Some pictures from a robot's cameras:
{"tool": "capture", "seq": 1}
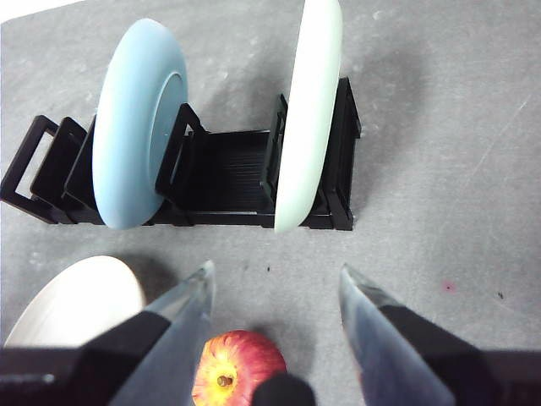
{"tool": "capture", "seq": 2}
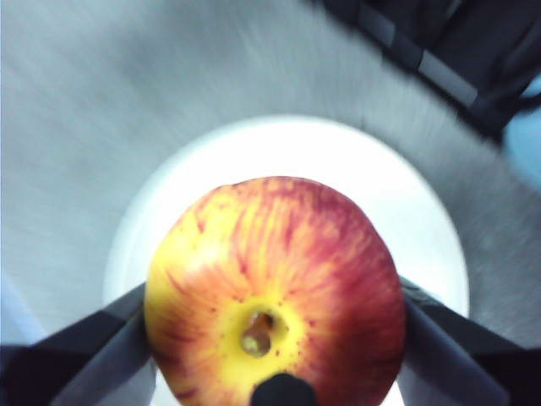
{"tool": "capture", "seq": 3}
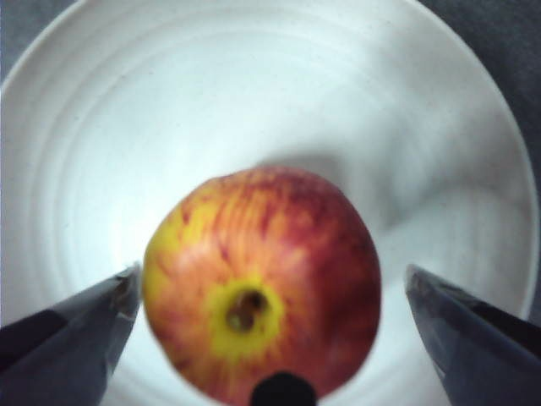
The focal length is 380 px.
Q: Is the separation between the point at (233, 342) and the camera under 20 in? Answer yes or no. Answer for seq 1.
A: yes
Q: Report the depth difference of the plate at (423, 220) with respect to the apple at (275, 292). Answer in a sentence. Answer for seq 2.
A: The gap is 5.4 in.
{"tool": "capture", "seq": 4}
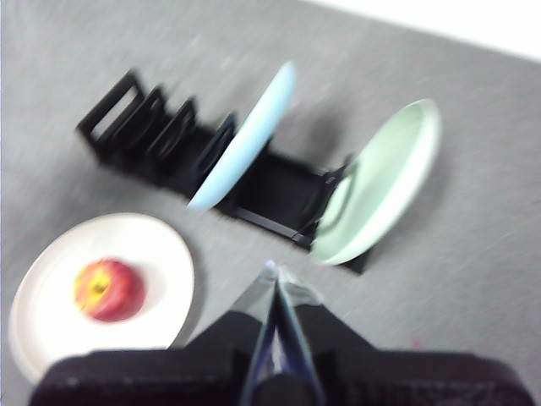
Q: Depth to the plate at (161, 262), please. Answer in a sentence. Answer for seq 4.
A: Its depth is about 18.8 in.
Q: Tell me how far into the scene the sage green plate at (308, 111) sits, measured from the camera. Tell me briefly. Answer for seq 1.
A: Depth: 8.9 in.
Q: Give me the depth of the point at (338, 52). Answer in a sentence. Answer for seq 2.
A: The point at (338, 52) sits about 11.0 in away.
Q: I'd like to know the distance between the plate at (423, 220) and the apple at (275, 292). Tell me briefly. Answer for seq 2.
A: Just about 6.4 in.
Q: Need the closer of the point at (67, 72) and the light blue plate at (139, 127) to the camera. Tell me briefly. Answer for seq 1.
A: The light blue plate at (139, 127), I think.
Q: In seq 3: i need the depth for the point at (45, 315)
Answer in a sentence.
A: The point at (45, 315) sits about 3.6 in away.
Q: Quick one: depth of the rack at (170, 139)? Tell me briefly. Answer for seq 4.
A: Looks like 20.0 in.
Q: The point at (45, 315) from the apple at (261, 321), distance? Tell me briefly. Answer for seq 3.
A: Just about 2.1 in.
